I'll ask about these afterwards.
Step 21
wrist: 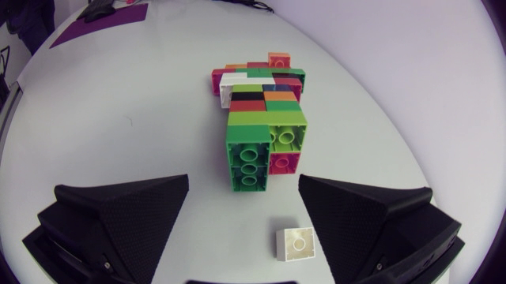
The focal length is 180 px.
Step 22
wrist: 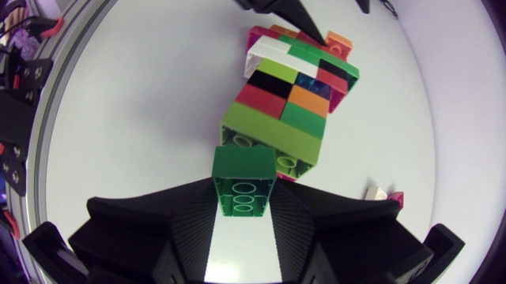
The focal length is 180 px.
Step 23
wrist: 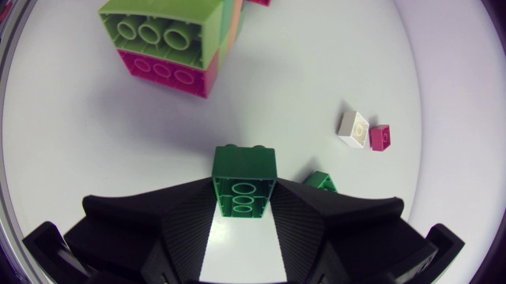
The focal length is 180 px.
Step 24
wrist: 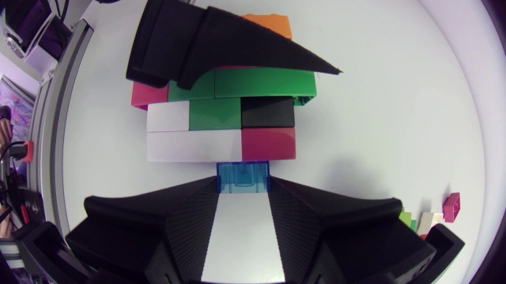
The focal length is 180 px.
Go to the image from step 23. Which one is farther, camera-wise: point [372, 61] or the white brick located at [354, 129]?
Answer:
point [372, 61]
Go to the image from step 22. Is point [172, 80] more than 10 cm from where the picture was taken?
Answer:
yes
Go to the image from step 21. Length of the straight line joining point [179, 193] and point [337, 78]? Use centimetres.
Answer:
about 45.4 cm
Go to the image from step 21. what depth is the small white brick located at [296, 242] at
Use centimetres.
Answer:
about 13.6 cm
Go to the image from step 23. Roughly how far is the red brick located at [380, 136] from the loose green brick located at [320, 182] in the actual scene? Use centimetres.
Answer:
about 12.9 cm
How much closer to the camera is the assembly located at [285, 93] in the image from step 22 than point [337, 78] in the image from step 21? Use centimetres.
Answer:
28.5 cm
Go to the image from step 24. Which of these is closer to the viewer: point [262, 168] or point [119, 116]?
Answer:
point [262, 168]
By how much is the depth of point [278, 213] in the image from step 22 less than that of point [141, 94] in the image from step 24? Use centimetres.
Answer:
2.1 cm
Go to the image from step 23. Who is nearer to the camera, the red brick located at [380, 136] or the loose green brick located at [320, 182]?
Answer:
the loose green brick
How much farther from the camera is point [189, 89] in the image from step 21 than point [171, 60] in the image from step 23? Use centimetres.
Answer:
16.6 cm
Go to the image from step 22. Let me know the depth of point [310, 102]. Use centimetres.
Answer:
about 12.4 cm
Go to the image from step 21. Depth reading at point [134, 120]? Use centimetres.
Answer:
about 19.2 cm
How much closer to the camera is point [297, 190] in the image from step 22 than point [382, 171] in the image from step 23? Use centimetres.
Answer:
16.4 cm
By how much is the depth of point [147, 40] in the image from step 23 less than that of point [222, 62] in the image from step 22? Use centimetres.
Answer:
12.0 cm
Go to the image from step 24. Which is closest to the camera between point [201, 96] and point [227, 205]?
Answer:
point [201, 96]
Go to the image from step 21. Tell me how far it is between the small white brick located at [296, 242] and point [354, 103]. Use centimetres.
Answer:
about 34.0 cm
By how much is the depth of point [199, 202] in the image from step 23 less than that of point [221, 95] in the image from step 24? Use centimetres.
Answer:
3.6 cm
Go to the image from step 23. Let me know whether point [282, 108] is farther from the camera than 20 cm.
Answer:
no
